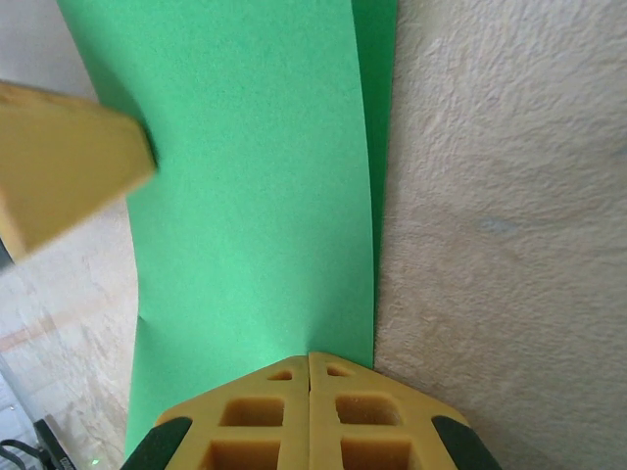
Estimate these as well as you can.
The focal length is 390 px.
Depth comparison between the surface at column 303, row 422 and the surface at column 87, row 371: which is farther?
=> The surface at column 87, row 371.
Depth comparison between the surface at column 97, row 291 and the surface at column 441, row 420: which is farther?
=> The surface at column 97, row 291.
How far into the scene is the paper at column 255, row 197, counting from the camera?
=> Roughly 0.082 meters.
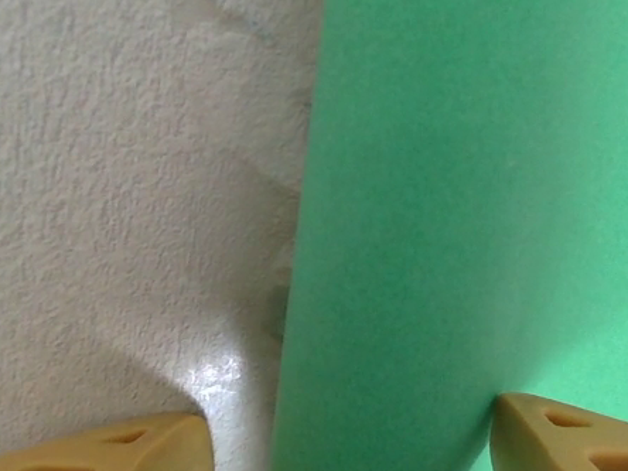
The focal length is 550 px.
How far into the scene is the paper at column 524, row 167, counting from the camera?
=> Roughly 0.082 meters.
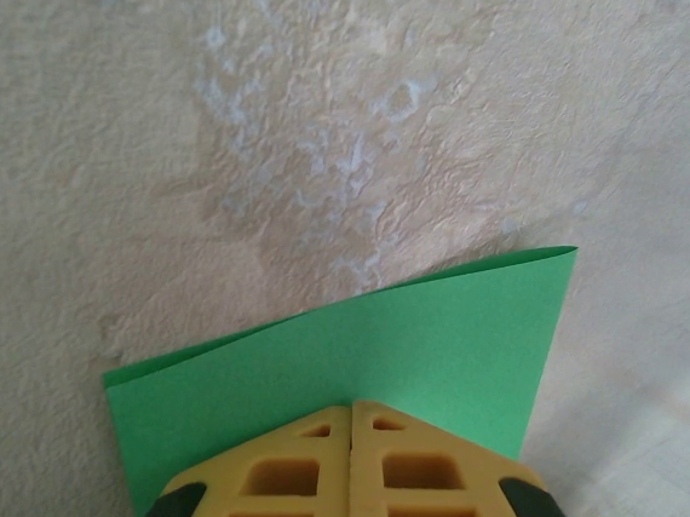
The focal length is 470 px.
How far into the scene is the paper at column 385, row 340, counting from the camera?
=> Roughly 0.090 meters.
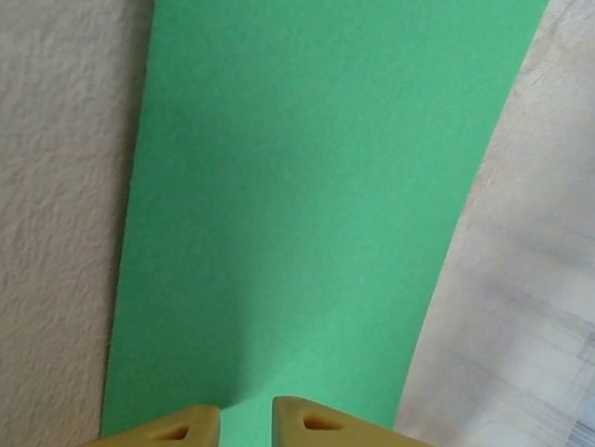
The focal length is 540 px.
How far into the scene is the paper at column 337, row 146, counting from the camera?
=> Roughly 0.089 meters.
